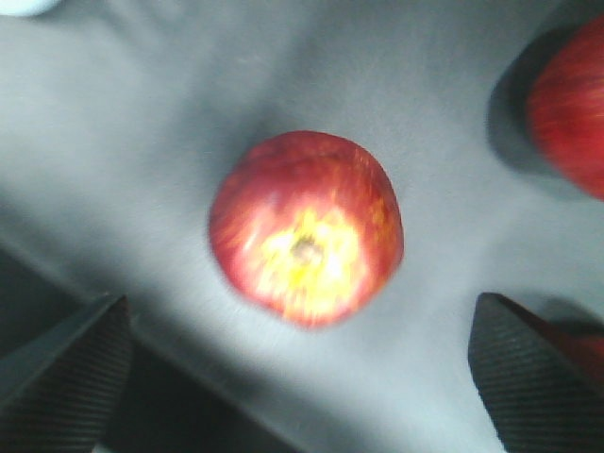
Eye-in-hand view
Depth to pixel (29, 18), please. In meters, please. Looks like 0.216 meters.
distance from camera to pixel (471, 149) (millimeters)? 221 millimeters, roughly.
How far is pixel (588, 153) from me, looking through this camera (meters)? 0.174 meters from the camera.
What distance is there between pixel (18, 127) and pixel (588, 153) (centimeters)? Around 24.6 centimeters.
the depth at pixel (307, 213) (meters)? It's about 0.155 meters away.
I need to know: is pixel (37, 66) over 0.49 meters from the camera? No.
